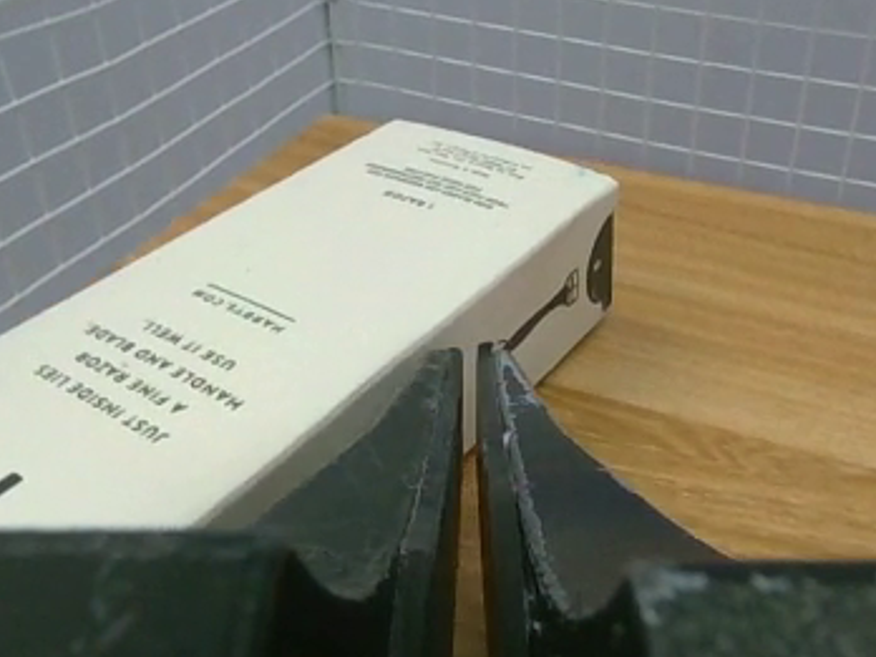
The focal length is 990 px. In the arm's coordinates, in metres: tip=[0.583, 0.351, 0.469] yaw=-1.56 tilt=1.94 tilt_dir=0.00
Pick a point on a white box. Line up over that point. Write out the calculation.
White box: pixel (278, 313)
Going straight down, the gripper lands at: (464, 371)
Offset right in the image ≈ -0.028 m
Offset up in the image ≈ 0.002 m
Image right, in the arm's axes = (cos(yaw), sin(yaw)) = (cos(-1.56), sin(-1.56)) = (0.011, -1.000)
Image up, in the arm's axes = (-sin(yaw), cos(yaw)) = (1.000, 0.011)
Move = offset right * image right + offset up * image up = -0.028 * (0.011, -1.000) + 0.002 * (1.000, 0.011) = (0.002, 0.028) m
New position = tip + move = (0.583, 0.351) + (0.002, 0.028) = (0.585, 0.379) m
Length of the move = sqrt(0.002^2 + 0.028^2) = 0.028 m
Lined up to begin with (within 0.02 m)? 0.028 >= 0.02, so no
